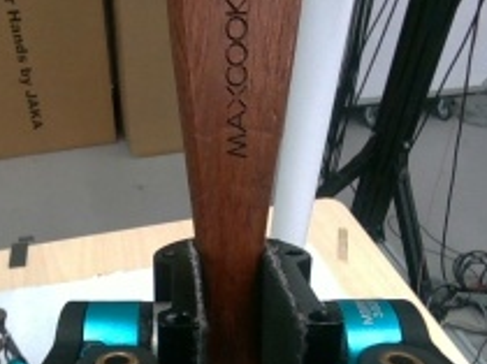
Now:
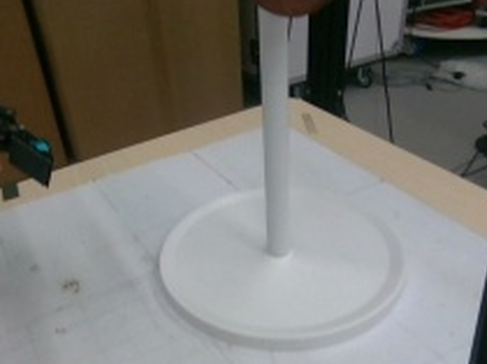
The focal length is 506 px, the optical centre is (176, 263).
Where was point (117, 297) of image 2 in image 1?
out of view
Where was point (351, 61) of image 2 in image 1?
[434, 91]
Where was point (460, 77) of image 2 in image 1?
out of view
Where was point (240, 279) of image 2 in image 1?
out of view
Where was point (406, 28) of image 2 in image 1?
out of view
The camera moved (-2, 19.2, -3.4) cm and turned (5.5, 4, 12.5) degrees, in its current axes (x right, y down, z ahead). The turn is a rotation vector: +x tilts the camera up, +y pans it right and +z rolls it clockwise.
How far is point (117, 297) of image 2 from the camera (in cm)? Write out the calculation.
Same point in image 1: out of view, so can't triangulate
Depth ≈ 43.6 cm
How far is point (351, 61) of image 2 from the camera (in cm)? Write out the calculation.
Same point in image 1: (434, 91)
Lens distortion: small
With the camera's turn undone = (434, 91) rotated by (-5.5, -4, -12.5) degrees = (349, 103)
Parallax in y = 103 - 61 = 42 px
Pixels from centre = 103 - 263 = -160 px
Depth = (focal length × move down - pixels from centre × move ahead) / parallax = (506 × 19.2 - (-160) × (-3.4)) / 42 = (9715.2 - 544) / 42 = 9171.2 / 42 = 218.4 cm
